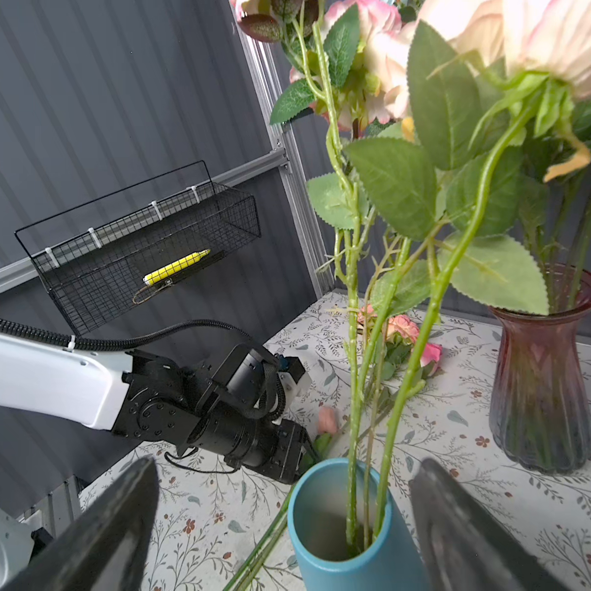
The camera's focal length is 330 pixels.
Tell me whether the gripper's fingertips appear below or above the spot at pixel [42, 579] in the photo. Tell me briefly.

The gripper's fingertips appear above the spot at pixel [42, 579] in the photo.

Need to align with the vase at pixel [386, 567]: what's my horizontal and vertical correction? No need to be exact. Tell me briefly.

Shift it 57 millimeters to the right and 134 millimeters down.

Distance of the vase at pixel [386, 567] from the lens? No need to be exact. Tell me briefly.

It's about 193 millimeters away.

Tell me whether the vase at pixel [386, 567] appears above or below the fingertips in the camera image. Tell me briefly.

In the camera image, the vase at pixel [386, 567] is below the fingertips.

